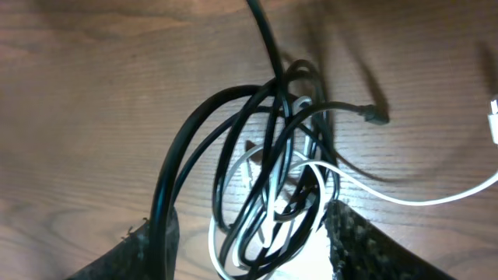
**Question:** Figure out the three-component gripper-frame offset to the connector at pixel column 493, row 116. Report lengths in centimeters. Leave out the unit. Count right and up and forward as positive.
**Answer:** [+15.0, +2.0, +7.4]

